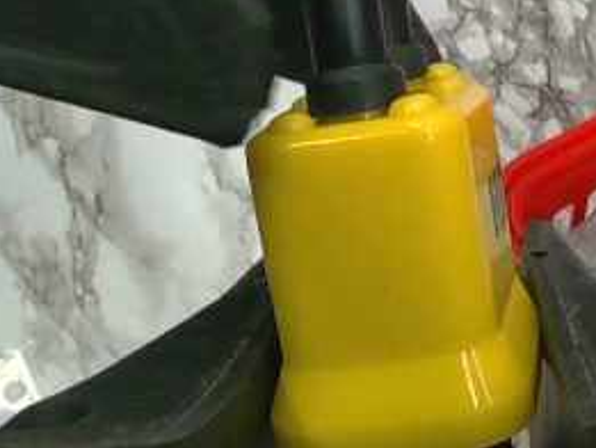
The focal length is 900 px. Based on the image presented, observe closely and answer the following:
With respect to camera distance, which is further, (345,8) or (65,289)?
(65,289)

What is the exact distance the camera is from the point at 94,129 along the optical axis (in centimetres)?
59.1

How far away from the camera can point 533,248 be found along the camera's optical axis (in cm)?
12.8

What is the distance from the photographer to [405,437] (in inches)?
3.51

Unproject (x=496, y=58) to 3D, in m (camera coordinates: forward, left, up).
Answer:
(0.584, -0.132, 0.111)

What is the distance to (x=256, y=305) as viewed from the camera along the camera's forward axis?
0.111m

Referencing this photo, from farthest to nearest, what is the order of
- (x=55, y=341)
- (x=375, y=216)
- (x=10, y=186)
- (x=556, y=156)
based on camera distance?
(x=10, y=186)
(x=55, y=341)
(x=556, y=156)
(x=375, y=216)

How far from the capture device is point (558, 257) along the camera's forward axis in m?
0.121

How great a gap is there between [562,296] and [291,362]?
1.36 inches

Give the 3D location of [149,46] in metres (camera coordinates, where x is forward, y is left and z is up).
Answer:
(0.083, 0.013, 0.016)

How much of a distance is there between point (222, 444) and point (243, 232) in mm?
472

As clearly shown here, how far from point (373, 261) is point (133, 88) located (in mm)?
27

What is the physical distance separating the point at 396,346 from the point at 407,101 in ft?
0.079

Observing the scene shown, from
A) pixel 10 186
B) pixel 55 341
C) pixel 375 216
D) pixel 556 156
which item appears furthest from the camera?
pixel 10 186

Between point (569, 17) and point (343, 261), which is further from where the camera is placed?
point (569, 17)

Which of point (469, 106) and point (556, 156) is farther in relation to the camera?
point (556, 156)

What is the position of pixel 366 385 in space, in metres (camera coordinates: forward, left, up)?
(0.090, -0.007, -0.016)

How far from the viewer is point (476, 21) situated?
595 mm

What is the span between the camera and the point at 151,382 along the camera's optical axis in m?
0.090

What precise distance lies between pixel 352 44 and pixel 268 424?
4.2cm

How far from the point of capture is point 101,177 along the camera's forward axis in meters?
0.578

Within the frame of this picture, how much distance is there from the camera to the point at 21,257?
1.848ft

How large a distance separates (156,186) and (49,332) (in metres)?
0.102
